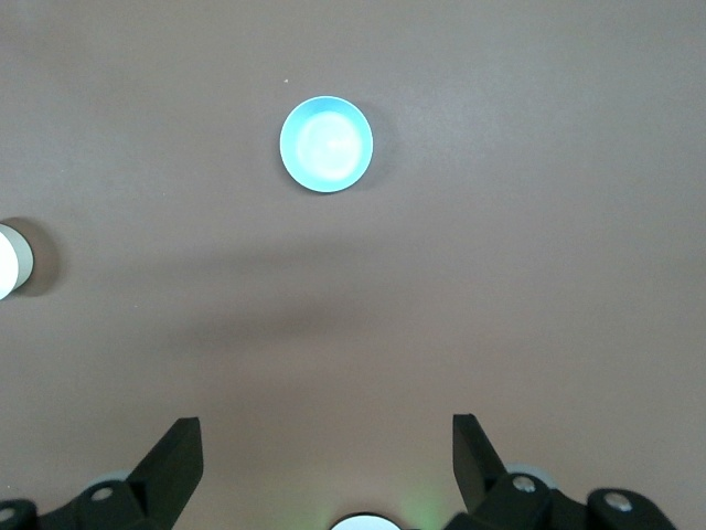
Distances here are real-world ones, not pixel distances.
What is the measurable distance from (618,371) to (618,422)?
3.41 inches

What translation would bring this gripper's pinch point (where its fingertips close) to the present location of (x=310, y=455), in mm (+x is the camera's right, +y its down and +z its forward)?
(-62, 242, 517)

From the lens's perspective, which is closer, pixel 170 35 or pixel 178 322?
pixel 170 35

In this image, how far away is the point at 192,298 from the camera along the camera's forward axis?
2.091ft

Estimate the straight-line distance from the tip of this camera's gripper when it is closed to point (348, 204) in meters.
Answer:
0.47

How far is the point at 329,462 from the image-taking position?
2.239 ft

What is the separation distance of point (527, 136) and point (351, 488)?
60.2 cm

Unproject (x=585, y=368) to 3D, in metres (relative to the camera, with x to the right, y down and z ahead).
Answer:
(0.350, 0.155, 0.646)

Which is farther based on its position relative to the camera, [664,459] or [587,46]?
[664,459]

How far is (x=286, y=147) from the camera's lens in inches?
22.43

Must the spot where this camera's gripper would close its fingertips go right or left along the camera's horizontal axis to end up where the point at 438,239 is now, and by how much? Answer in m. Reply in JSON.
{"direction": "right", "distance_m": 0.129}

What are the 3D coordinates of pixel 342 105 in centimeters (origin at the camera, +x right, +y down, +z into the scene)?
(-1.8, -21.3, 56.3)

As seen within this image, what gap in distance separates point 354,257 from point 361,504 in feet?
1.34

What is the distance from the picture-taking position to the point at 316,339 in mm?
645

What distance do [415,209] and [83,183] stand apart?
0.48 metres

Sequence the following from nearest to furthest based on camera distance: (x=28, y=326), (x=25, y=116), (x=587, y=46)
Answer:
1. (x=587, y=46)
2. (x=25, y=116)
3. (x=28, y=326)

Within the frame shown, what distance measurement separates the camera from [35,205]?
24.35 inches

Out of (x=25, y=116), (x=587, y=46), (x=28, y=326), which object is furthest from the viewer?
(x=28, y=326)

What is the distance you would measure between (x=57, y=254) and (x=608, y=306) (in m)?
0.82

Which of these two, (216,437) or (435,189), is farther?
(216,437)

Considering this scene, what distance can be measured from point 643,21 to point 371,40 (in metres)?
0.35

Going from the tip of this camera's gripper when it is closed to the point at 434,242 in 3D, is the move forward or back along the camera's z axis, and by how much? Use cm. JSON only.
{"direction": "forward", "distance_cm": 45.1}

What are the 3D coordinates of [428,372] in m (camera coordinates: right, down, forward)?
(0.111, 0.161, 0.651)

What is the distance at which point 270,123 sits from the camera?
589 millimetres

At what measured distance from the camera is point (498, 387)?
2.145ft

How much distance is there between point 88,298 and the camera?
64.2 cm

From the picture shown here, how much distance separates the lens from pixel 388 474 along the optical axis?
26.91 inches
